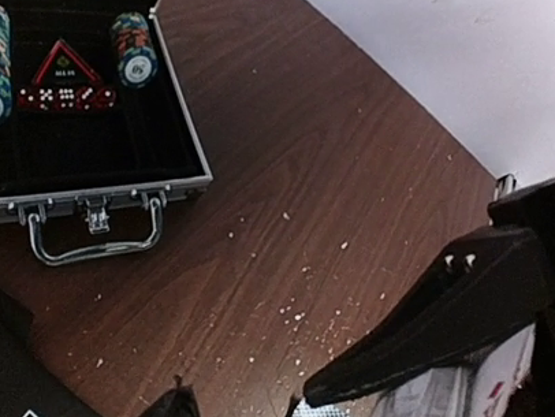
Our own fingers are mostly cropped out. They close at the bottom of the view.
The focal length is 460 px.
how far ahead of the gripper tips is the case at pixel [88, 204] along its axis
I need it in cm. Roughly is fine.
19 centimetres
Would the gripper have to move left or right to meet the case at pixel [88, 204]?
left
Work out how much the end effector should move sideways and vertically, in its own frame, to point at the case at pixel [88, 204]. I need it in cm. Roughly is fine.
left: 18 centimetres; down: 5 centimetres
